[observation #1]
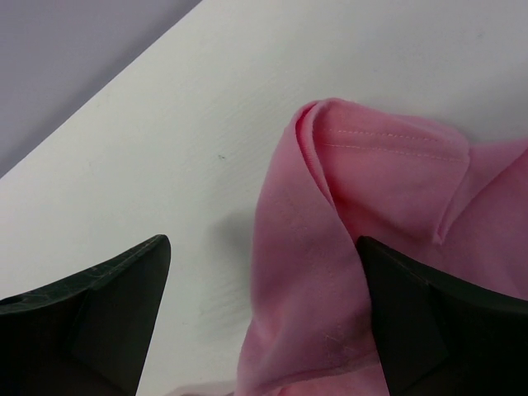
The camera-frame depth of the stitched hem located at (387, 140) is 136 millimetres.
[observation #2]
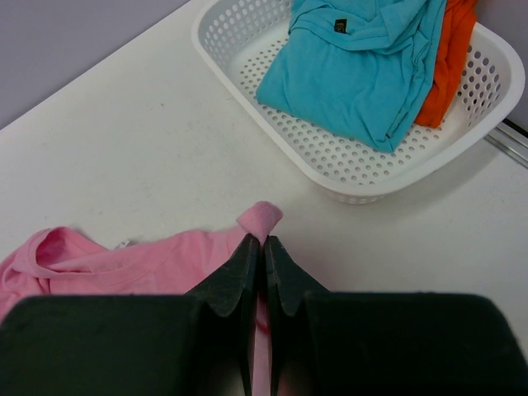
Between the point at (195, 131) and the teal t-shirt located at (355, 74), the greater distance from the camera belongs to the point at (195, 131).
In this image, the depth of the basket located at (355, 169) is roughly 375 millimetres.
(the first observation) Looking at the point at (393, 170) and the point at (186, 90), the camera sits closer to the point at (393, 170).
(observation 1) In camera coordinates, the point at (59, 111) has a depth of 230 millimetres.
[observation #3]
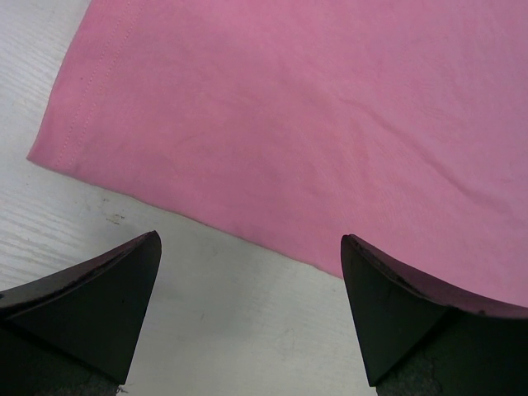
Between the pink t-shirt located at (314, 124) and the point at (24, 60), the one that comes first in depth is the point at (24, 60).
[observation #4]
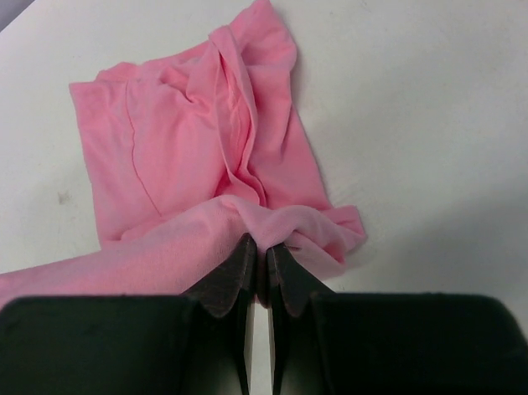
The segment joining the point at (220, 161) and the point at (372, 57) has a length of 154 millimetres.
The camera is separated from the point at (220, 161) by 274 millimetres.
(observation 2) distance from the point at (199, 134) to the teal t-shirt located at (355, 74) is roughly 217 millimetres
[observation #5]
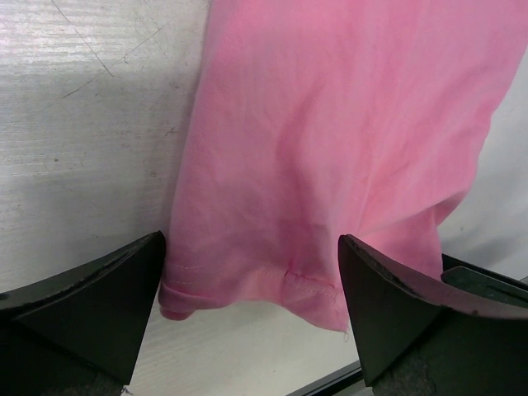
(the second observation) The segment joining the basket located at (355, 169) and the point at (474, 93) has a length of 151 millimetres.
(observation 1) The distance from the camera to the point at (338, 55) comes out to 159 millimetres.
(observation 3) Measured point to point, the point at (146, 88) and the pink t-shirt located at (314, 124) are 112 millimetres apart.
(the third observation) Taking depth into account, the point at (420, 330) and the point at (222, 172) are 153 millimetres apart.
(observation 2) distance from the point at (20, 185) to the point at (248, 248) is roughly 500 millimetres
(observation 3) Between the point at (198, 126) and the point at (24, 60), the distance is 92 millimetres.
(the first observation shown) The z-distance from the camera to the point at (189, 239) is 186 millimetres.
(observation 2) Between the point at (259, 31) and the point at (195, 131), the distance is 182 millimetres.
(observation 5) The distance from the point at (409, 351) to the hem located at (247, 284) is 99 millimetres.
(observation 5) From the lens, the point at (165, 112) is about 137 millimetres away.
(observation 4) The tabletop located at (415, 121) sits 257 millimetres from the camera.
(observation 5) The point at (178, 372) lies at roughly 182 millimetres from the camera.
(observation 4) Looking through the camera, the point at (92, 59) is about 367 millimetres away.
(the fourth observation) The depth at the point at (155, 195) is 301 millimetres.
